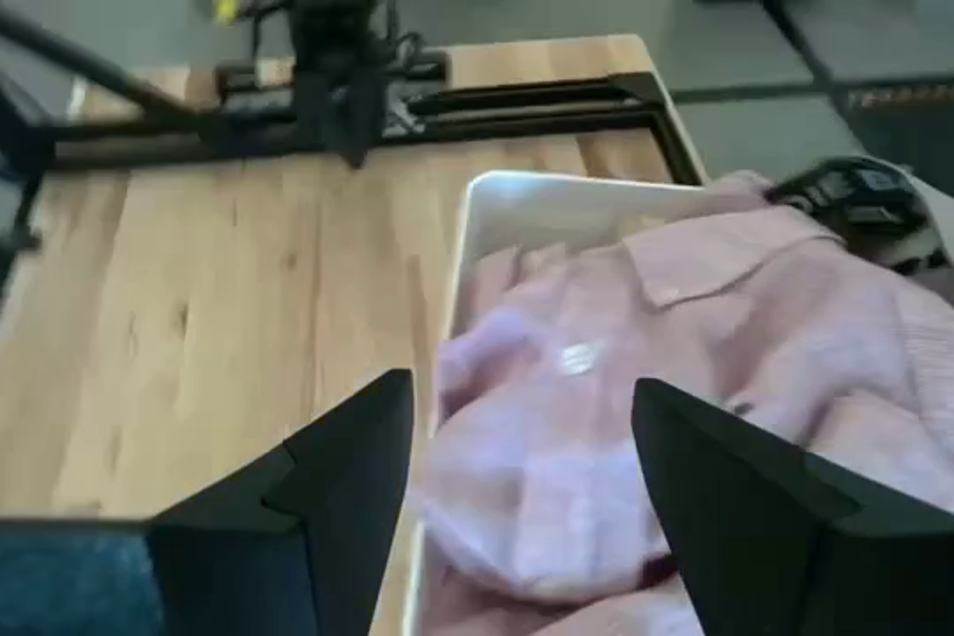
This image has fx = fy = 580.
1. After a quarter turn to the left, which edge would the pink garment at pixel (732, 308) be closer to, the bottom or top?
top
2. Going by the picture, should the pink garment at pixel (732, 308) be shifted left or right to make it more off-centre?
right
